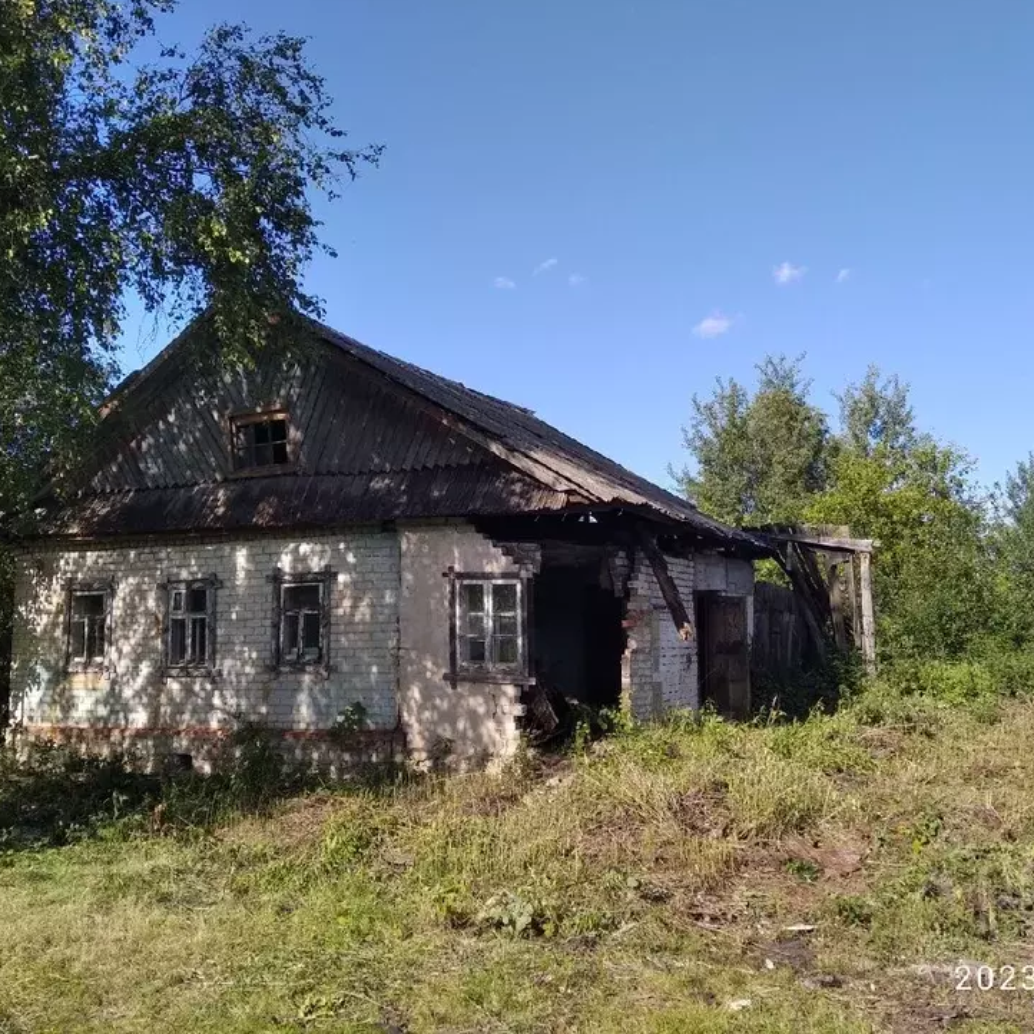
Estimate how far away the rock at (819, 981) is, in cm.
576.6
